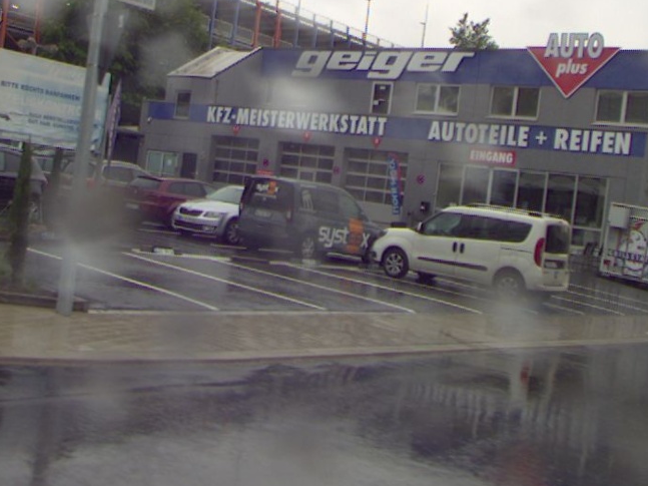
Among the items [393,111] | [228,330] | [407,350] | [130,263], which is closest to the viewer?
[228,330]

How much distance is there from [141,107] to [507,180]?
2117cm

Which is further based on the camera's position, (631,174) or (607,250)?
(631,174)

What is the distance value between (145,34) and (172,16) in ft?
6.49

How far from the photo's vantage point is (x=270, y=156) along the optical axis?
4942cm

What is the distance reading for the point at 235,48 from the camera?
66.5 meters

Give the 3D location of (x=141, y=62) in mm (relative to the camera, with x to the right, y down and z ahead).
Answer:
(-10597, -10029, 56073)

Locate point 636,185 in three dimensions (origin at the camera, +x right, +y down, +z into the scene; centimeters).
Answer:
(1177, -214, 3903)

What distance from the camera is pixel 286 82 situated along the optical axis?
53977mm

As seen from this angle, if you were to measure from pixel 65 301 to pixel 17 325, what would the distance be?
0.90 meters

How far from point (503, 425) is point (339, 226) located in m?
20.3

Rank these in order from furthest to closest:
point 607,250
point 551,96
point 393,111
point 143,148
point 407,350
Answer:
1. point 143,148
2. point 393,111
3. point 551,96
4. point 607,250
5. point 407,350

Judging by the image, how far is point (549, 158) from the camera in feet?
135

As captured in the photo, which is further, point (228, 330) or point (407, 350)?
point (407, 350)

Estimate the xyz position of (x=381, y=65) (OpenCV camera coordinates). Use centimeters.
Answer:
(279, -869, 5034)

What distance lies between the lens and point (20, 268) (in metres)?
10.3

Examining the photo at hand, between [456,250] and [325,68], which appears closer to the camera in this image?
[456,250]

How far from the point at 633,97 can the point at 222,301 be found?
38659 millimetres

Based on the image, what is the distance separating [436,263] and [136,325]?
1291cm

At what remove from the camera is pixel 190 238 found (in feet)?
80.0

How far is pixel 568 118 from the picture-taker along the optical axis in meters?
44.7

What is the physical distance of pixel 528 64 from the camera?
4583 centimetres

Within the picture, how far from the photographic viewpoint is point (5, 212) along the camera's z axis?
51.3 ft
